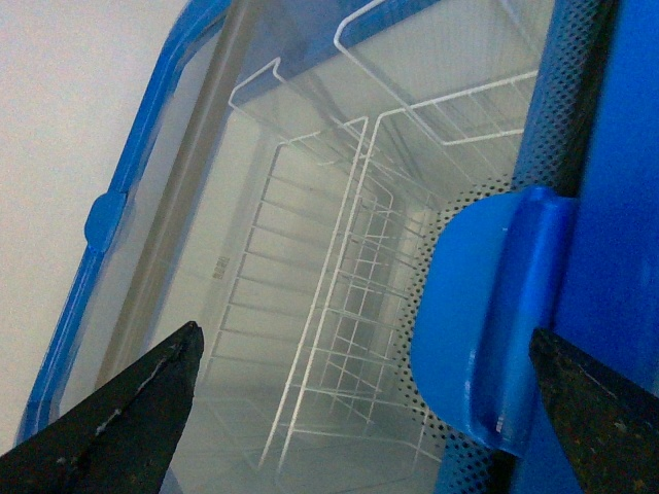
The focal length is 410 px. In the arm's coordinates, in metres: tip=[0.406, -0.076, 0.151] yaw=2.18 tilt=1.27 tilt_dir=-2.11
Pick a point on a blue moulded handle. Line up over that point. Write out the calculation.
Blue moulded handle: at (483, 318)
Where the gripper would land: (446, 362)
Offset right in the image ≈ 0.014 m
Offset up in the image ≈ 0.009 m
Image right, in the arm's axes = (cos(yaw), sin(yaw)) = (cos(2.18), sin(2.18)) = (-0.572, 0.820)
Image up, in the arm's axes = (-sin(yaw), cos(yaw)) = (-0.820, -0.572)
Move = offset right × image right + offset up × image up = 0.014 × (-0.572, 0.820) + 0.009 × (-0.820, -0.572) = (-0.015, 0.006) m
New position = tip + move = (0.406, -0.076) + (-0.015, 0.006) = (0.391, -0.070) m
Length of the move = √((-0.015)² + 0.006²) = 0.016 m
Already lined up (within 0.02 m)? 0.016 < 0.02, so yes
